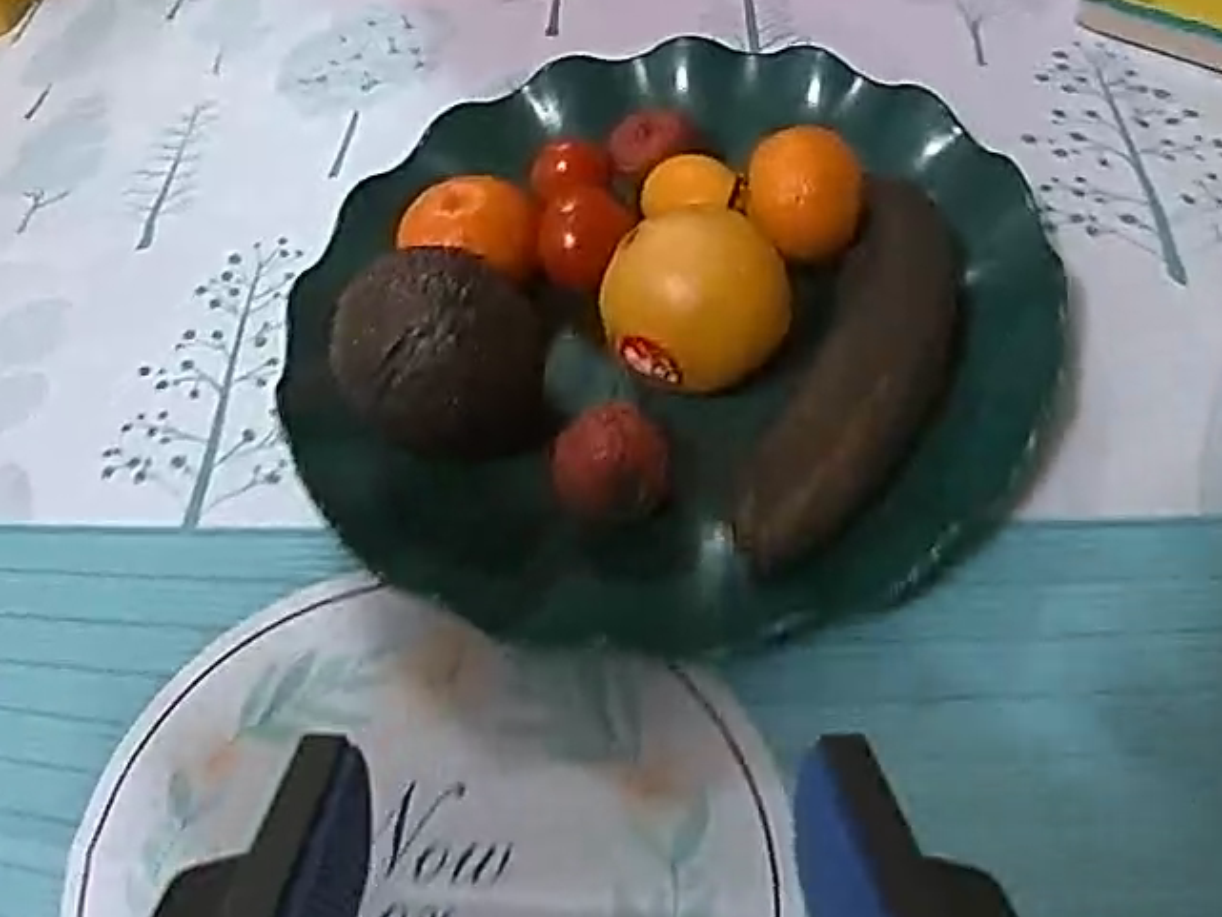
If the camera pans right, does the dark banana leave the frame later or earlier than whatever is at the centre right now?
Later
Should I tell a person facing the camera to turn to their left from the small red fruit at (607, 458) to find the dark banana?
Yes
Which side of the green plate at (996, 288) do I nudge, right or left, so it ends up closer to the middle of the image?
Right
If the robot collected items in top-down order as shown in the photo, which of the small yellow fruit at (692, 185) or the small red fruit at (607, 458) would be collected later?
The small red fruit
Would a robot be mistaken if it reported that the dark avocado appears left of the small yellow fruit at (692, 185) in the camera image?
No
